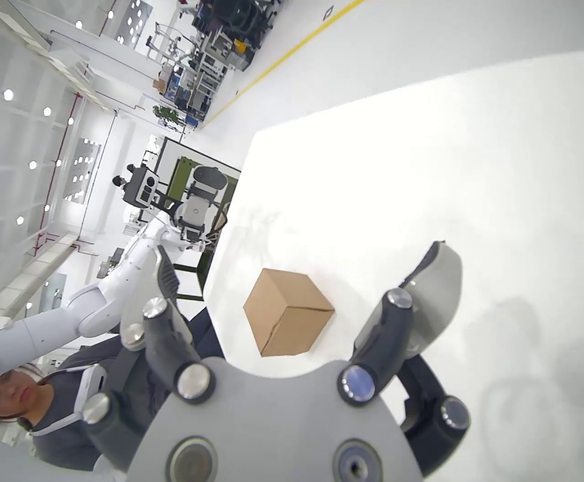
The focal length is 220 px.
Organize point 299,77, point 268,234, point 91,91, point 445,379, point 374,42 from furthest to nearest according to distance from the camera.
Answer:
point 91,91 > point 299,77 > point 374,42 > point 268,234 > point 445,379

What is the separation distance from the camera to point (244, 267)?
54.4cm

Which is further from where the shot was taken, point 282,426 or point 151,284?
point 151,284

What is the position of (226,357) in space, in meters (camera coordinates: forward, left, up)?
(0.511, 0.147, -0.310)

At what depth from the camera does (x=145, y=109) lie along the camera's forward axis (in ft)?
18.215

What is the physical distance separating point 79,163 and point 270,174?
7469mm

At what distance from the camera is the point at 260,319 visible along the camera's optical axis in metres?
0.288

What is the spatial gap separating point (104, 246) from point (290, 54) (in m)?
6.089

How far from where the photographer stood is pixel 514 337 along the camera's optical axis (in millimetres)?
147

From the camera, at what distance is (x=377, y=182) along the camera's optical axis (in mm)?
293

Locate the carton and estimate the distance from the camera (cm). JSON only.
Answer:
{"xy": [285, 315], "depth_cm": 26.2}

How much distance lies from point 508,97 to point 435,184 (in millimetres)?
103

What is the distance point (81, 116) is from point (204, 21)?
15.569 feet

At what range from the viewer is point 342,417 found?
0.051 meters

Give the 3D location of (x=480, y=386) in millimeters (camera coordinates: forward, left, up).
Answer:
(155, -156, -127)

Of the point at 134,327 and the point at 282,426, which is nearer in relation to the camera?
the point at 282,426

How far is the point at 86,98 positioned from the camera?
530.4cm

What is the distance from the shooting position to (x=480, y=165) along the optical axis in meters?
0.198
